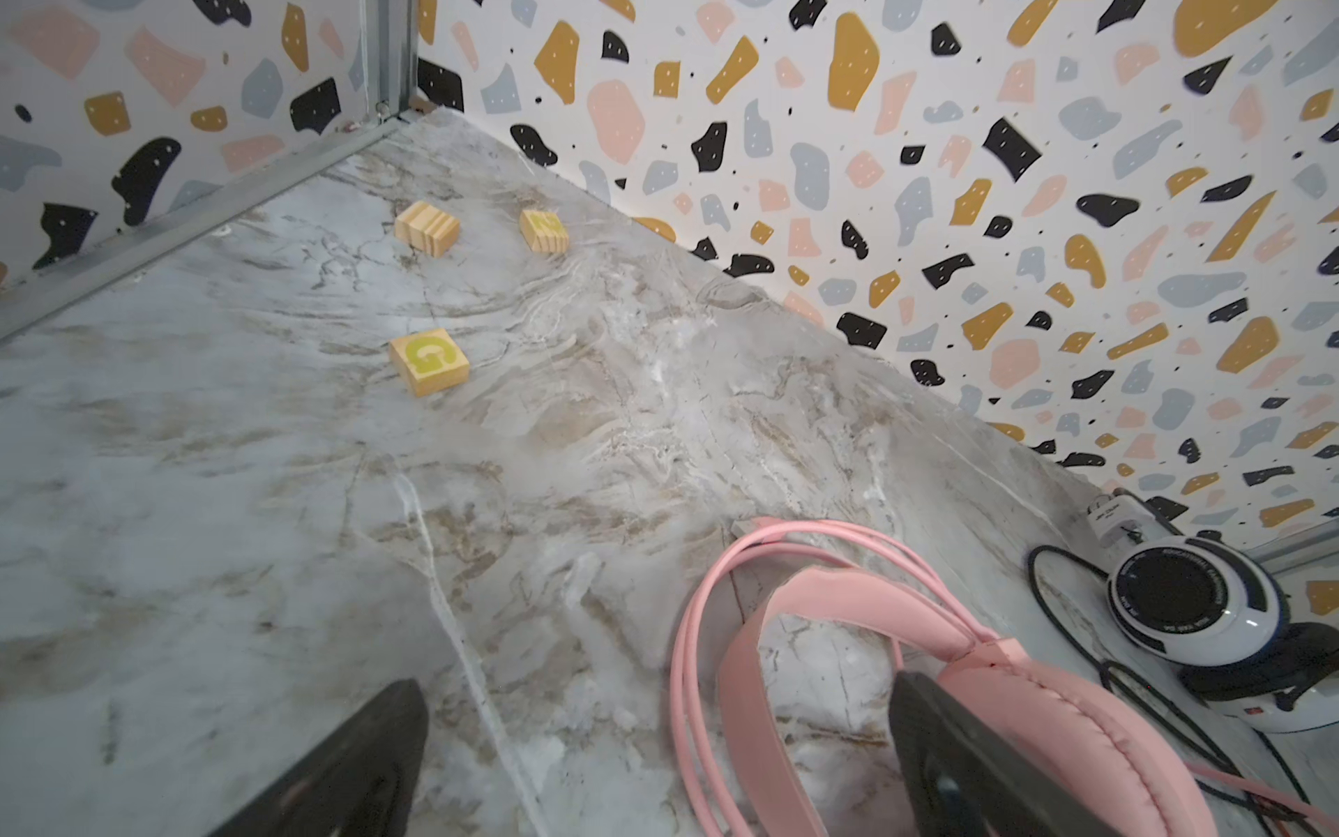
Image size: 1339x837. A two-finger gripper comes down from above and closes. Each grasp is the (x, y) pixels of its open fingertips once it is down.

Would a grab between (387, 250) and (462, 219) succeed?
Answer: Yes

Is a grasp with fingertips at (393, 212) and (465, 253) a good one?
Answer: Yes

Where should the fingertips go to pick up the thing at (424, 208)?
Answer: [[391, 216], [465, 254]]

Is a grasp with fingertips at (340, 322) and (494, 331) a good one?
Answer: No

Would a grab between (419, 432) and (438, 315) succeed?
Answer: Yes

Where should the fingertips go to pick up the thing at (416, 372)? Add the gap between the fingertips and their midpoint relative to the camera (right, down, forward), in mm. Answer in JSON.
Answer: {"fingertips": [[379, 382], [472, 355]], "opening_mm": 53, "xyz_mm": [-130, -38, 262]}

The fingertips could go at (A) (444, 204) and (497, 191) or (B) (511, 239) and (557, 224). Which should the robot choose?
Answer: B

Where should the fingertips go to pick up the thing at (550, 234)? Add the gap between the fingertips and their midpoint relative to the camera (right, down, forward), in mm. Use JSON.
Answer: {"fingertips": [[510, 216], [563, 262]], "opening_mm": 56, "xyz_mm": [-98, -149, 373]}

